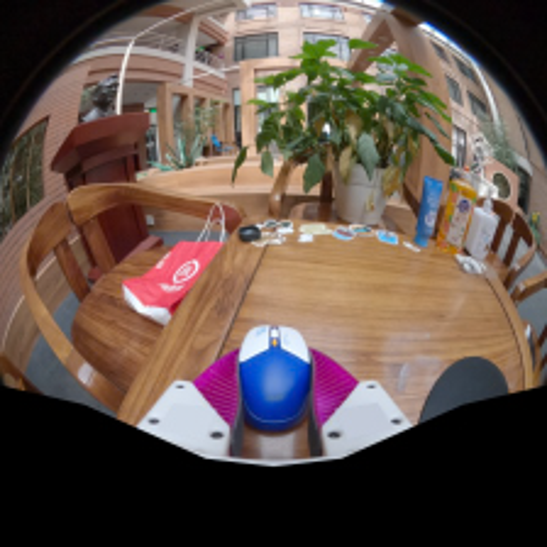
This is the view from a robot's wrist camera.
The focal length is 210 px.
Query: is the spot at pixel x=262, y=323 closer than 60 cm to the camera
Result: Yes.
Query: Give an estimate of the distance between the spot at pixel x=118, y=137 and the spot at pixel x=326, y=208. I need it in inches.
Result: About 53.0 in.
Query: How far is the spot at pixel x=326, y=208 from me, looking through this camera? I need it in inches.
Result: About 42.6 in.
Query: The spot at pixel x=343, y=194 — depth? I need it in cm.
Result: About 83.1 cm.
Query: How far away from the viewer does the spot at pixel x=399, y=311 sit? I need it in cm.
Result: About 25.1 cm.
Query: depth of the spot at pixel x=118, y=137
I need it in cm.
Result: About 81.5 cm.
